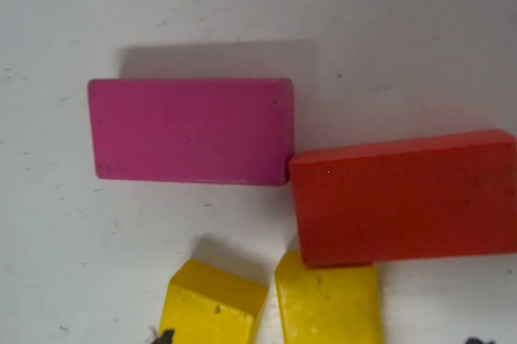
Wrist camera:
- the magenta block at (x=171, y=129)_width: 2.8 centimetres
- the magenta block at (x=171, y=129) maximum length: 6.0 centimetres
